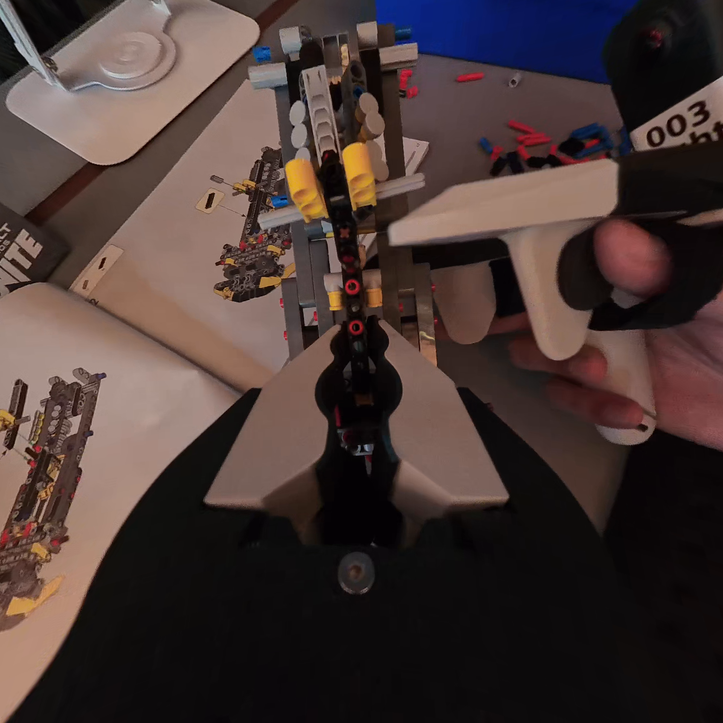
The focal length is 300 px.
> Looking at this photo, what's the depth of pixel [631, 517]? Use centimeters.
17.4 centimeters
> From this vantage point, how far off is pixel [144, 278]? Use centimeters.
23.7 centimeters
> Tell me: pixel [145, 241] or pixel [334, 143], which is nearer the camera?
Pixel [334, 143]
> Of pixel [604, 130] and pixel [712, 168], which is a longer way from the camera?
Pixel [604, 130]
> Tell me the distance from the viewpoint to pixel [574, 470]. Use centimeters.
19.2 centimeters
